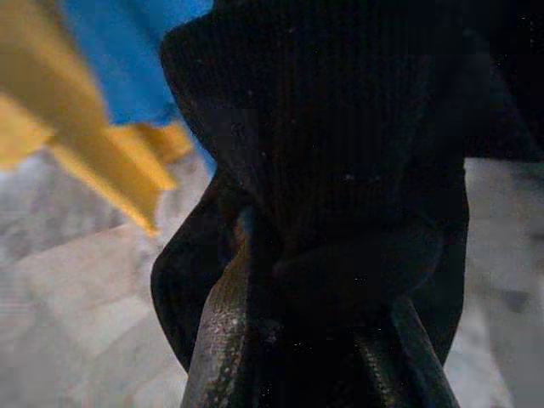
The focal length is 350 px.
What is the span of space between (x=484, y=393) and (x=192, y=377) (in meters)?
0.74

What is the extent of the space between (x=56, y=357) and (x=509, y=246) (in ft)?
3.54

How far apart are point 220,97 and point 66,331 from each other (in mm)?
952

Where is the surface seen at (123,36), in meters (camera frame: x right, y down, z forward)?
(-0.183, -0.201, 0.415)

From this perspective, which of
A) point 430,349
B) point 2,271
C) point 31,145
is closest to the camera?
point 430,349

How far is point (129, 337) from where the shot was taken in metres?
0.78

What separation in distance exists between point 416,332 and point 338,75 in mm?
43

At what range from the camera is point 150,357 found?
0.75 metres

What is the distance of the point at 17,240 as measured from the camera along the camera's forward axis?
969 mm

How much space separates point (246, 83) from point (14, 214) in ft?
4.06

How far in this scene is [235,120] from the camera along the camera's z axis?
0.06 metres

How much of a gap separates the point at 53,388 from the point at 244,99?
0.96 metres

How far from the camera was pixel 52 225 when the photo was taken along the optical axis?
38.33 inches

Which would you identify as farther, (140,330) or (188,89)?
(140,330)

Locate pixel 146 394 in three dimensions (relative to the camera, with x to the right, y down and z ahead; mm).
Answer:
(-268, 403, 716)

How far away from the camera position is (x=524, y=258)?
2.530ft

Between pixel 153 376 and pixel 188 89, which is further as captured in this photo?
pixel 153 376

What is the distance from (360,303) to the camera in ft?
0.19

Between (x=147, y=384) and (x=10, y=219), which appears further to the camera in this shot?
(x=10, y=219)

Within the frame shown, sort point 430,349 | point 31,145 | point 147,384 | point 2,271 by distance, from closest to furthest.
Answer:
point 430,349, point 31,145, point 147,384, point 2,271

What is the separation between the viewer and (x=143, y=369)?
74.1 cm

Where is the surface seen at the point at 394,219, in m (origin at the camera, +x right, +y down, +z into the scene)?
(0.020, 0.003, 0.058)

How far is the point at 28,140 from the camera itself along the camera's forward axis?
41.8cm
